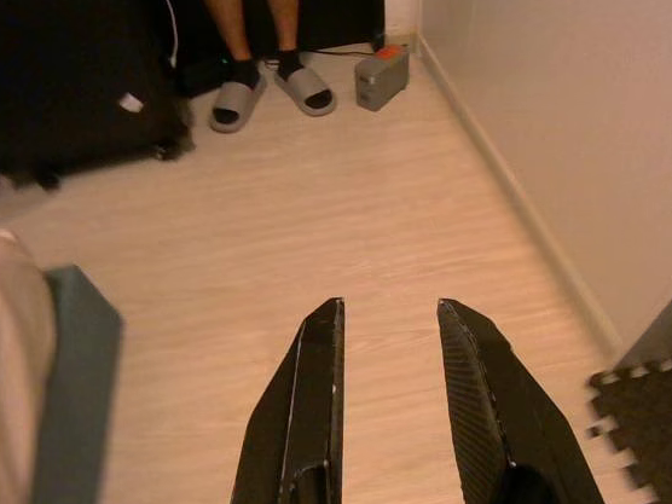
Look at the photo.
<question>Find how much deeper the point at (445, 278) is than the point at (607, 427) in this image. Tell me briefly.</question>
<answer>0.219m, approximately.</answer>
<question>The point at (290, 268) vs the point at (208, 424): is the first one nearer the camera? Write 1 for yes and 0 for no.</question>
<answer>0</answer>
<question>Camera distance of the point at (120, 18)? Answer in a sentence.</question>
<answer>The depth is 1.035m.</answer>
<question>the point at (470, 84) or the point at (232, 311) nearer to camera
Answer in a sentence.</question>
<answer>That's the point at (232, 311).</answer>
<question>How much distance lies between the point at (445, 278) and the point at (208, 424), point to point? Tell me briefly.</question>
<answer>Straight line: 0.525m.</answer>
